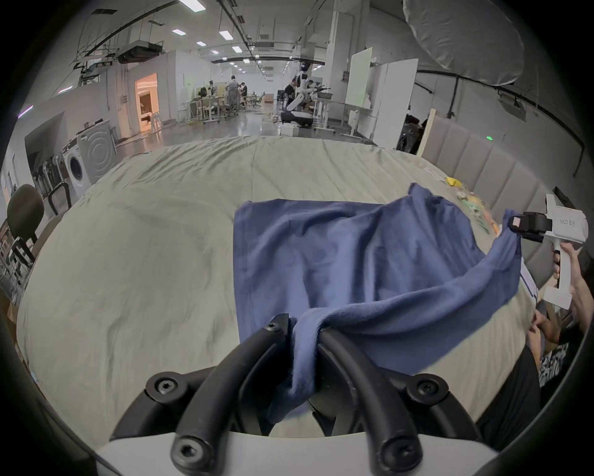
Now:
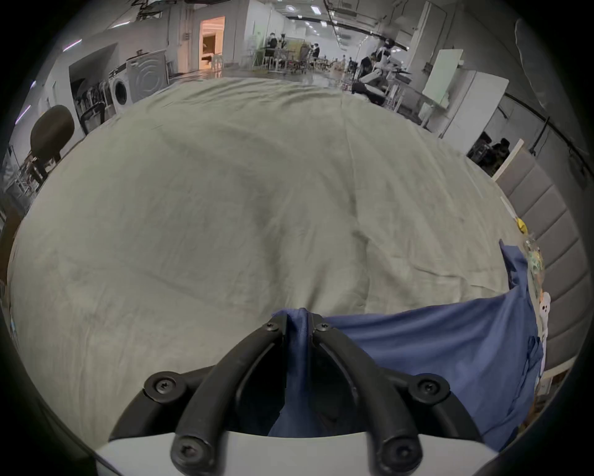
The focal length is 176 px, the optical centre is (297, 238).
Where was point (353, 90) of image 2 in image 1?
[282, 120]
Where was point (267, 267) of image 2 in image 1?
[206, 269]
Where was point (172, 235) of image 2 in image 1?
[160, 268]
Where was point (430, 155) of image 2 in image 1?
[330, 167]
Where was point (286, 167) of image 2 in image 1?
[211, 218]
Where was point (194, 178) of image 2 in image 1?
[164, 237]
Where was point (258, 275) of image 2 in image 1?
[203, 274]
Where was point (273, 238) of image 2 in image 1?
[207, 256]
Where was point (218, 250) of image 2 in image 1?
[183, 268]
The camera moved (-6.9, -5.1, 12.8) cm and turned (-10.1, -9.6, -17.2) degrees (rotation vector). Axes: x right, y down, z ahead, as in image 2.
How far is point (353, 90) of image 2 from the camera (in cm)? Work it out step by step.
Match in image 1: (282, 120)
Lens distortion: too large to triangulate
Depth: about 252.0 cm
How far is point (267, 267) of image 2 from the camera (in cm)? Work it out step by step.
Match in image 1: (206, 269)
Lens distortion: too large to triangulate
Depth: about 11.9 cm
